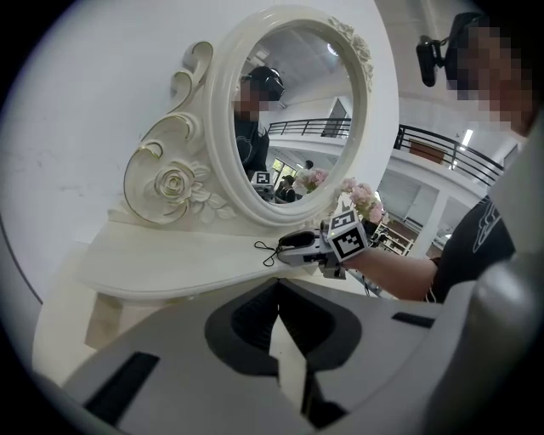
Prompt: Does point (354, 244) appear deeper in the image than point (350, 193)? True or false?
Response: false

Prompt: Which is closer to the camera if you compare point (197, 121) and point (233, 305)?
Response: point (233, 305)

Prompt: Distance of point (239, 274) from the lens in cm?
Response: 20.1 cm

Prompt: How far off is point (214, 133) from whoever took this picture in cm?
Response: 16.8 cm

